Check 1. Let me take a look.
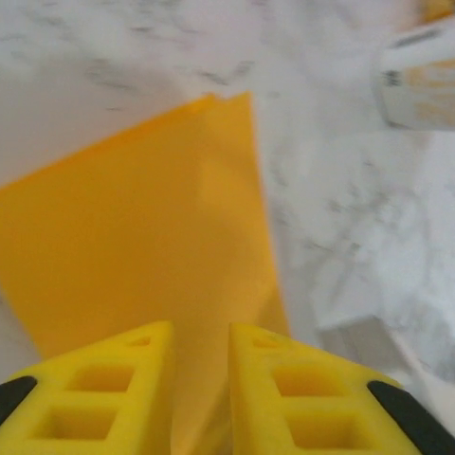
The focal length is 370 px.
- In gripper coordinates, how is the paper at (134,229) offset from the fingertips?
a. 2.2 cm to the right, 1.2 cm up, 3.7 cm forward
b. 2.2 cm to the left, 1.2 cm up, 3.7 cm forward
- b. 2.2 cm to the left, 1.2 cm up, 3.7 cm forward
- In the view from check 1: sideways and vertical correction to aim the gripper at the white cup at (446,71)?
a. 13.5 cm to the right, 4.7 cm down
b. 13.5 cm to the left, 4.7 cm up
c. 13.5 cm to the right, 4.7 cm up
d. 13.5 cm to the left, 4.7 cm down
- c. 13.5 cm to the right, 4.7 cm up
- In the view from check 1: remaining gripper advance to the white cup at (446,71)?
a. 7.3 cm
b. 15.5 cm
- b. 15.5 cm
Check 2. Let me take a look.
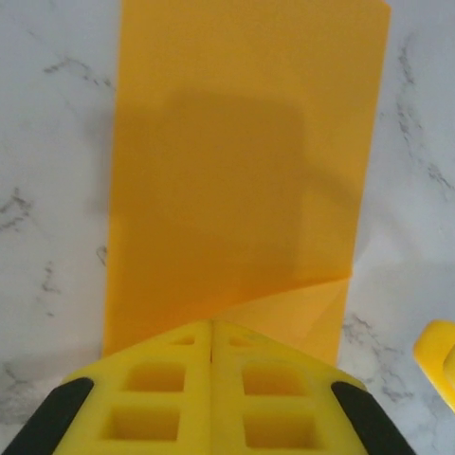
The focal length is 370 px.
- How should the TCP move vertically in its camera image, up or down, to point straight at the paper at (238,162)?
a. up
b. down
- a. up
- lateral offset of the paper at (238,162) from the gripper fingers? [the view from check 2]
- 0.8 cm to the right.
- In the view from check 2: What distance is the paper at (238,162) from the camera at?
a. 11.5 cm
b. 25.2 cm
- a. 11.5 cm
